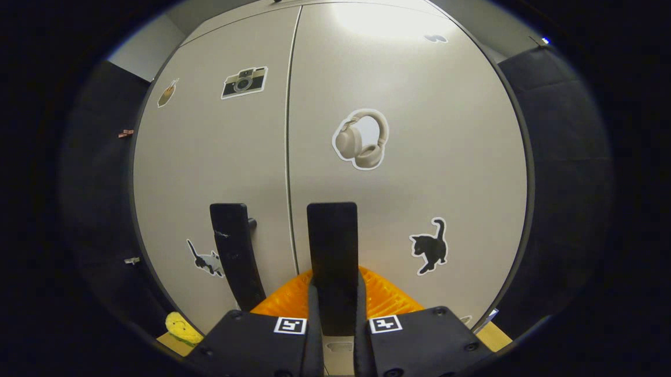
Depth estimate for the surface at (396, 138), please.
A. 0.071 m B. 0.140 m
B. 0.140 m
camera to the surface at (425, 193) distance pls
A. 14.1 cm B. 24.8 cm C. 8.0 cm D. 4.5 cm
A. 14.1 cm
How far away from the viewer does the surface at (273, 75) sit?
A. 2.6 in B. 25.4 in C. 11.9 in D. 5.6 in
D. 5.6 in
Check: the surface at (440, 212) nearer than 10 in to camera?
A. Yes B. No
A. Yes
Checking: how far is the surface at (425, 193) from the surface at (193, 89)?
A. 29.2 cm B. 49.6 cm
A. 29.2 cm
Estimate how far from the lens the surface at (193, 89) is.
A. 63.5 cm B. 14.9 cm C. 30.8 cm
B. 14.9 cm
